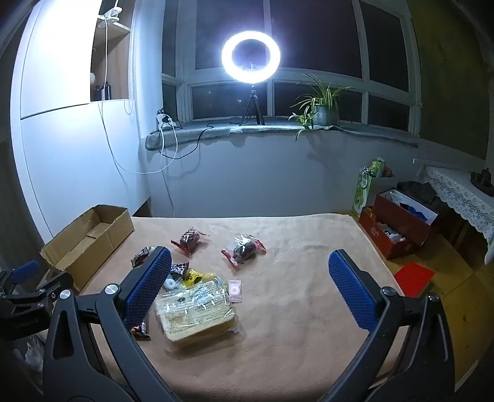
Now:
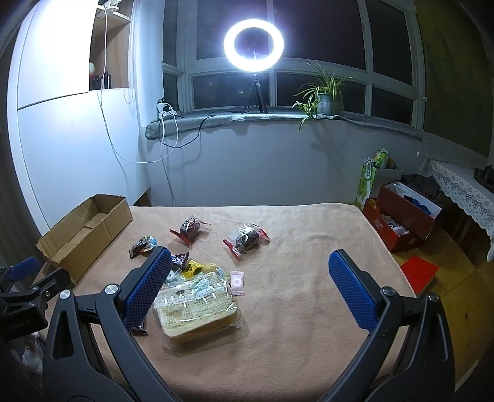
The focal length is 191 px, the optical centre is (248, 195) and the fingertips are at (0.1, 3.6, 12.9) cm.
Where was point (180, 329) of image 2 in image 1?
[181, 333]
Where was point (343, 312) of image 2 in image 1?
[336, 317]
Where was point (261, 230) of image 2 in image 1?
[258, 241]
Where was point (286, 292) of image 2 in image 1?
[281, 299]
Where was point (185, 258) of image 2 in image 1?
[186, 267]
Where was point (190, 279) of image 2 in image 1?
[191, 287]
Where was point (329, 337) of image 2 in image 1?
[323, 340]
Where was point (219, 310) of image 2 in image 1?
[217, 316]
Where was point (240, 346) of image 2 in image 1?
[238, 349]
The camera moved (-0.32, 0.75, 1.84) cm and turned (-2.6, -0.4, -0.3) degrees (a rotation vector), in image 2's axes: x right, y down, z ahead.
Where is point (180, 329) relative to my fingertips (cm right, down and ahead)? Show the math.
Same point in image 1: (181, 333)
Lens distortion: too large to triangulate
Estimated depth: about 17.5 cm
Right of the camera: about -8.2 cm
Down from the camera: about 15.9 cm
Offset = (right, down, depth) - fingertips = (-8.2, 15.9, 17.5) - (0.1, 3.6, 12.9) = (-8.3, 12.3, 4.6) cm
Between the fingers? no
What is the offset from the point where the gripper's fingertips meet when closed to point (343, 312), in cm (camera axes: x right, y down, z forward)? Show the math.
Same point in image 1: (336, 317)
Lens distortion: too large to triangulate
Estimated depth: about 21.2 cm
Right of the camera: about 13.7 cm
Down from the camera: about 16.9 cm
Offset = (right, down, depth) - fingertips = (13.7, 16.9, 21.2) - (0.1, 3.6, 12.9) = (13.6, 13.3, 8.3) cm
Between the fingers? no
